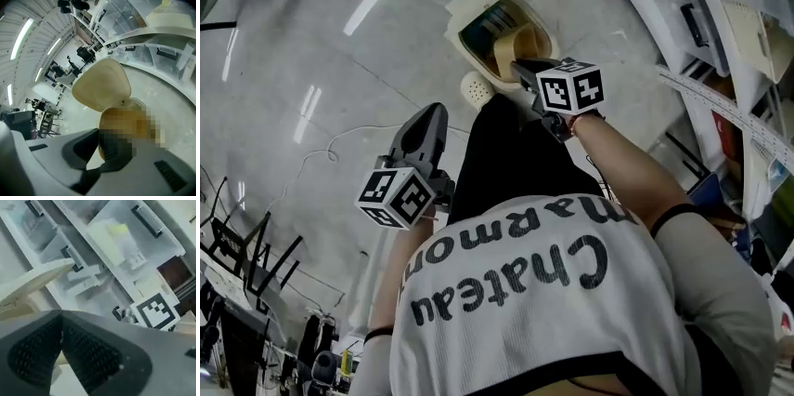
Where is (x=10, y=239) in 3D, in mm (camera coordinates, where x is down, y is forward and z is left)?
(-458, 966, 734)

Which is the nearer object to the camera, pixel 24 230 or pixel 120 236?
pixel 120 236

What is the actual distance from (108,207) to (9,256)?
0.806 m

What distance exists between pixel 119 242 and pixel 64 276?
41.0cm

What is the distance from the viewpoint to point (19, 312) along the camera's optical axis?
44.4 cm

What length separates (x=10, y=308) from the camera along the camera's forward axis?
38.2cm

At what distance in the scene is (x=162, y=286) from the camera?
0.776 meters

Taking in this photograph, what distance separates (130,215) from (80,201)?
0.284 metres

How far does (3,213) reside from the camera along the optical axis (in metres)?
0.779

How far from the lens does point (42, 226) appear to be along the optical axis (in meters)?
0.770

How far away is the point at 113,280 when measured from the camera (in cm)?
88.7

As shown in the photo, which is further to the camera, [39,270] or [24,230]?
[24,230]

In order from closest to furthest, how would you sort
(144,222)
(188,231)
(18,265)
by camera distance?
(144,222)
(188,231)
(18,265)

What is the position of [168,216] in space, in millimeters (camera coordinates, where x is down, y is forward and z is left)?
(-382, 642, -390)

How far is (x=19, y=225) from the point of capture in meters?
0.825

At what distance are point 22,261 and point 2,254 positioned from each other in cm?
18.5

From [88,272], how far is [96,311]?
28.2 centimetres

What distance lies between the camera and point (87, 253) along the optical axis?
33.37 inches

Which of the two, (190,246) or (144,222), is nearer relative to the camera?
(144,222)

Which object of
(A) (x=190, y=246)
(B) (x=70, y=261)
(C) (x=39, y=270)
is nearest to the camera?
(C) (x=39, y=270)

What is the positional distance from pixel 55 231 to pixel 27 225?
0.256m

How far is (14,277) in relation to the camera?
2.847 feet

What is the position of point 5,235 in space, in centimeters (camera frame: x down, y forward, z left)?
(-47.8, 92.3, 77.1)
